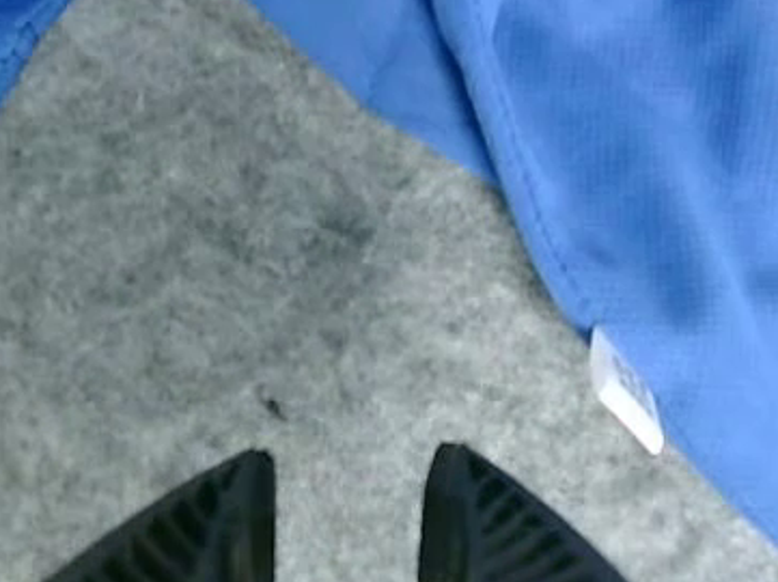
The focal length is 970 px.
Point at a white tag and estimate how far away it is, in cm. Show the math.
Pixel: (626, 389)
Endpoints: (589, 348), (663, 446)
Size in the image = sqrt((663 - 589)^2 + (446 - 348)^2) = 123 px
Physical size: about 2.1 cm
Distance from the camera = focal length * physical size / size in the image = 970 * 2.1 / 123 = 16.6 cm
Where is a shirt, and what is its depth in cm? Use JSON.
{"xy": [723, 104], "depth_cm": 17.4}
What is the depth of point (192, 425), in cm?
16.7
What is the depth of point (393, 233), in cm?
17.3
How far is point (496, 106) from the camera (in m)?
0.171
